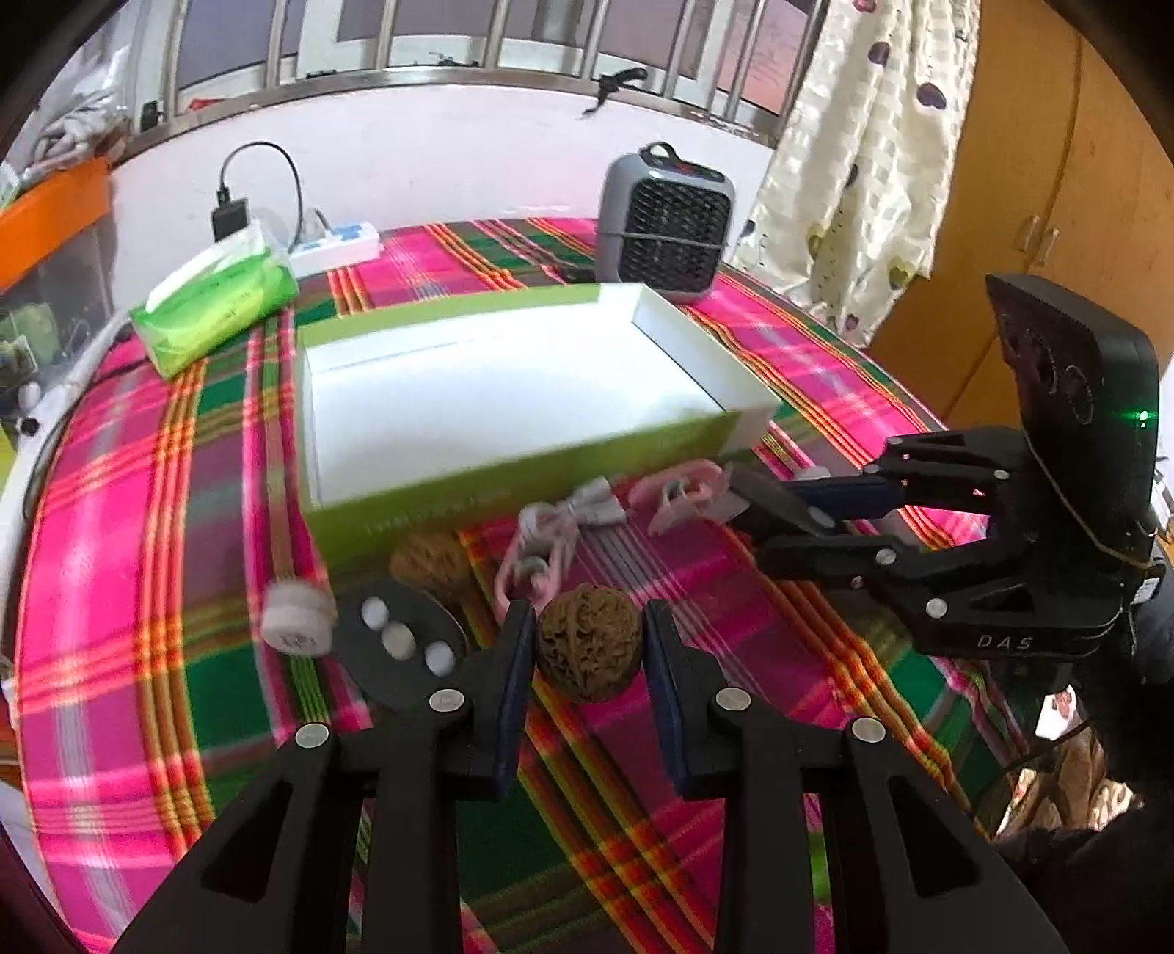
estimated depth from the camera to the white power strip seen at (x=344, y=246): 34 centimetres.
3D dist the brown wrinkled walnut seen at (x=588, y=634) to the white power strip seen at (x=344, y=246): 43 centimetres.
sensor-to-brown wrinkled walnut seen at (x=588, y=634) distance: 11 centimetres.
